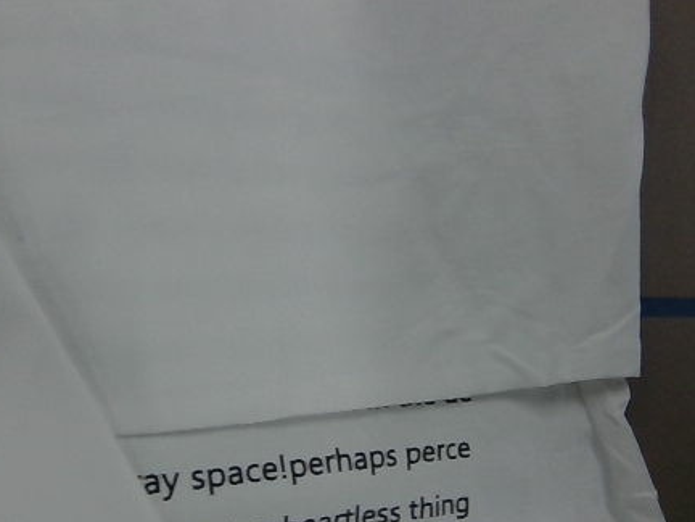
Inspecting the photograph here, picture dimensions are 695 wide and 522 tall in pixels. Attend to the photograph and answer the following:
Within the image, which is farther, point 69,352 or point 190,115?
point 190,115

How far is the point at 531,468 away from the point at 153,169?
0.660 ft

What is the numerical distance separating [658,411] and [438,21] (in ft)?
0.699

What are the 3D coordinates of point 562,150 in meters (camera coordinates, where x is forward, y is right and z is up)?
(0.369, 0.103, 0.053)

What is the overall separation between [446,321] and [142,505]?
143mm

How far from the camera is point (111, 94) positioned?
0.274m

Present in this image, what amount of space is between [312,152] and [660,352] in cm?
20.3

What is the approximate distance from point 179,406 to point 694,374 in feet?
0.865

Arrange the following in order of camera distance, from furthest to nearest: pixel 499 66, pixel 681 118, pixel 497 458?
pixel 681 118 > pixel 499 66 > pixel 497 458

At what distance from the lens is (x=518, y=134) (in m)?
0.358

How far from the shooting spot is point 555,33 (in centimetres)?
38.2

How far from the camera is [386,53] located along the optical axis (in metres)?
0.333

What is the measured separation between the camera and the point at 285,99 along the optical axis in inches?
12.02

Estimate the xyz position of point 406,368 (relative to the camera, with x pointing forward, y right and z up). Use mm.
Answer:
(302, 24, -43)

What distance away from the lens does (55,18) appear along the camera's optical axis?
27.1 cm

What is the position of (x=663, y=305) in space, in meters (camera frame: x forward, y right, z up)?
(0.382, 0.158, -0.022)

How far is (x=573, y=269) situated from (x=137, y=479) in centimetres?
21.3

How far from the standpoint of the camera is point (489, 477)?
12.31 inches

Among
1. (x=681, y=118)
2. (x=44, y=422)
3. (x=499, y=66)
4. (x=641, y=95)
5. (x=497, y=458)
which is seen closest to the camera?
(x=44, y=422)

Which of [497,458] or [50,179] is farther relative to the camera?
[497,458]

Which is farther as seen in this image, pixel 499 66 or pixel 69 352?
pixel 499 66

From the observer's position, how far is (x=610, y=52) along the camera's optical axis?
1.297 ft

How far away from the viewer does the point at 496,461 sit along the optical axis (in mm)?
315
